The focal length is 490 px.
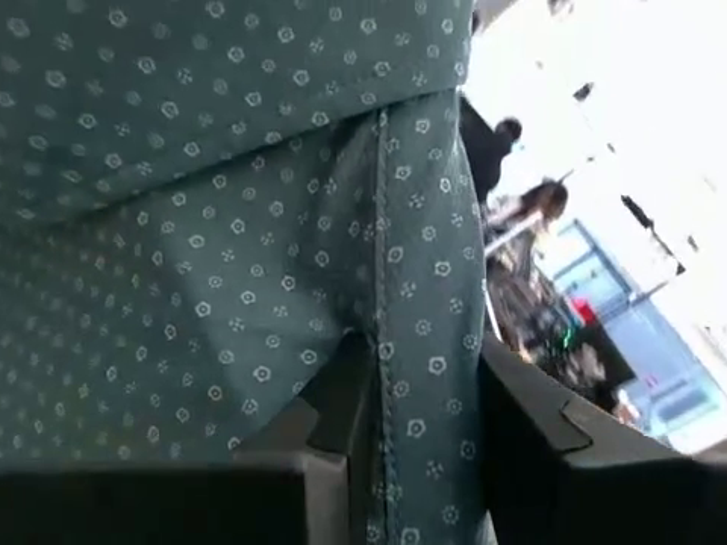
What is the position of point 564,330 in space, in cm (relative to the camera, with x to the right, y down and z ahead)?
(147.0, 42.6, 353.2)

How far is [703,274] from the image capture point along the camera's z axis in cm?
329.3

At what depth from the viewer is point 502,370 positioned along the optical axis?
84mm

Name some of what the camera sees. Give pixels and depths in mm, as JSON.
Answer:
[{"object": "shirt", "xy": [390, 407], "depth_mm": 90}]

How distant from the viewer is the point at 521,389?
0.250 ft

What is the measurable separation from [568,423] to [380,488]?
0.130ft

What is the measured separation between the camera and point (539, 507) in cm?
6.6

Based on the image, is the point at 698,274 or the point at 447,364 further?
the point at 698,274

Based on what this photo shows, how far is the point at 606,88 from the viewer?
3.334 m

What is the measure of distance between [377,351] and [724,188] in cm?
394.5

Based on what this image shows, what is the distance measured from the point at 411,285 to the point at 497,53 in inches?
161.64

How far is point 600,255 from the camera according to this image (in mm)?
3397

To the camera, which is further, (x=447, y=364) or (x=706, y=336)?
(x=706, y=336)

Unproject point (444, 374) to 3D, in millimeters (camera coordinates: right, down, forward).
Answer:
(15, 19, 92)

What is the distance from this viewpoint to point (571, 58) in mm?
3449

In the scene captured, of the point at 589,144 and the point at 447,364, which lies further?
the point at 589,144

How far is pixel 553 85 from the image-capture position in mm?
3501
